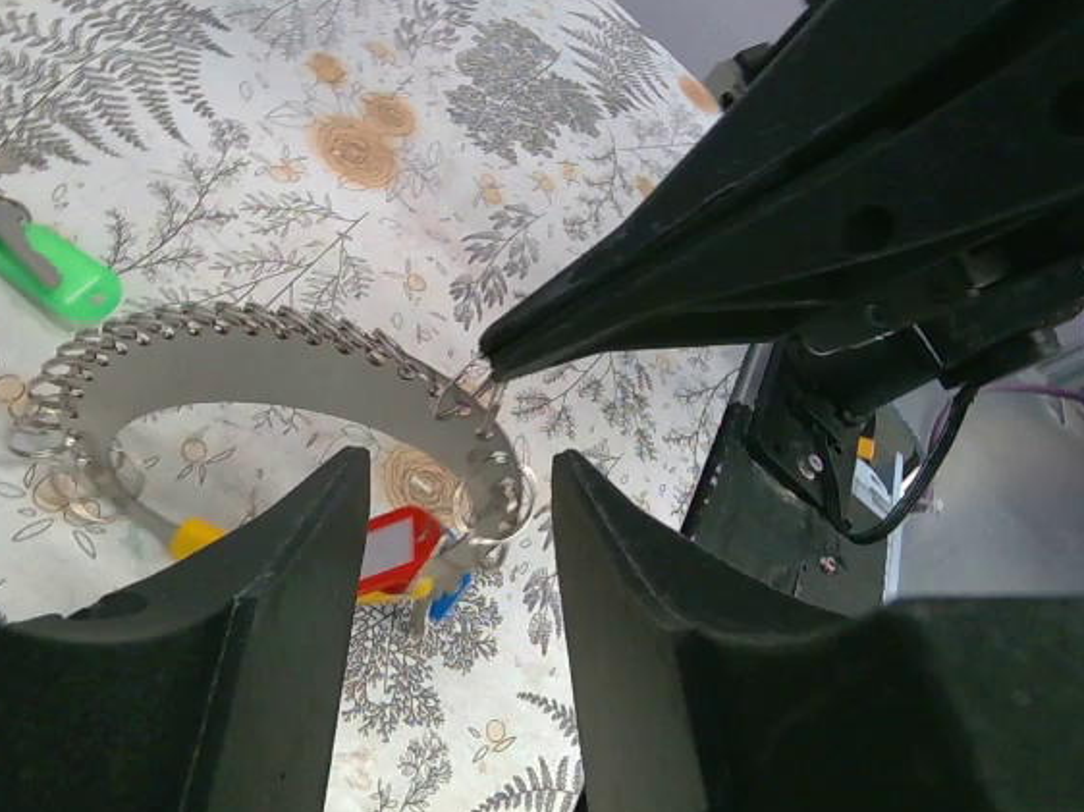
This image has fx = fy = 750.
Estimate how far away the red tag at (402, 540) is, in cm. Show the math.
Physical size ~ 2.1 cm
Edges: (395, 590), (407, 508)
Apparent size = sqrt((407 - 395)**2 + (590 - 508)**2) = 83 px
Distance from the camera = focal length * physical size / apparent size = 750 * 2.1 / 83 = 19.0 cm
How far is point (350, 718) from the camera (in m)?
0.231
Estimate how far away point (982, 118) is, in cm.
11.2
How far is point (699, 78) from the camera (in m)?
0.662
